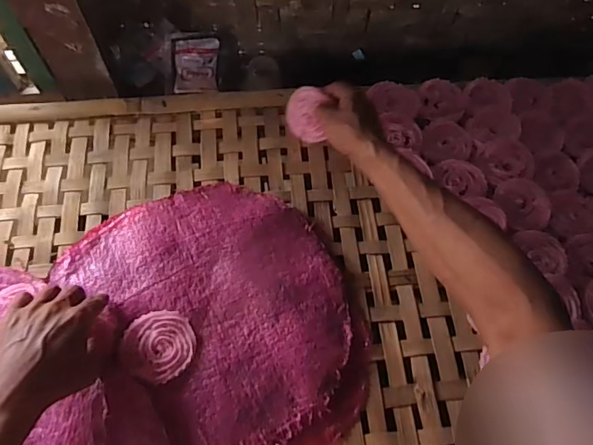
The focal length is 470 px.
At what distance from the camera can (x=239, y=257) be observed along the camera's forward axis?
1.836 ft

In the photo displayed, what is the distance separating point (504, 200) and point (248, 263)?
33.8 centimetres

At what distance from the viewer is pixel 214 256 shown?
562mm

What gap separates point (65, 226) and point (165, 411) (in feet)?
0.860

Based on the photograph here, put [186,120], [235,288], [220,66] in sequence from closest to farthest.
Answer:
[235,288] → [186,120] → [220,66]

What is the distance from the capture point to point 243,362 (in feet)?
1.678

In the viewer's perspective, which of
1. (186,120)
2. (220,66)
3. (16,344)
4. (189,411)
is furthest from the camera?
(220,66)

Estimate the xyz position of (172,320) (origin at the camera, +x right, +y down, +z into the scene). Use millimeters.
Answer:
(-136, 107, 523)

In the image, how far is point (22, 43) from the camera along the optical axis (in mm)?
679

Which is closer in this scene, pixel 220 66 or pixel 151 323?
pixel 151 323

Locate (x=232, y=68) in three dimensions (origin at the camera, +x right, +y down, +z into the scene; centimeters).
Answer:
(-11.1, -26.5, 80.9)

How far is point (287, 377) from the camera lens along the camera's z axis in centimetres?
50.8

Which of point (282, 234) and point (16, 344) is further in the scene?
point (282, 234)

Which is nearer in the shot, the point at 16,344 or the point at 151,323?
the point at 16,344

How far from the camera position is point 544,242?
0.580 metres

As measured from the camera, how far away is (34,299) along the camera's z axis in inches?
17.74

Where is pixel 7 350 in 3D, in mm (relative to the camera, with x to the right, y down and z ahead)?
(-239, 106, 398)

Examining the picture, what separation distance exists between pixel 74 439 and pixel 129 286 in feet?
0.524

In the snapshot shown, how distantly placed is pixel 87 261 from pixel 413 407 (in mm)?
402

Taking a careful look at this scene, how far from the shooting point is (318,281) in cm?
55.7

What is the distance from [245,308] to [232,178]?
0.594 feet

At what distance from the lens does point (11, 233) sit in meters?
0.583

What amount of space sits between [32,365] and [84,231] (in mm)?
226
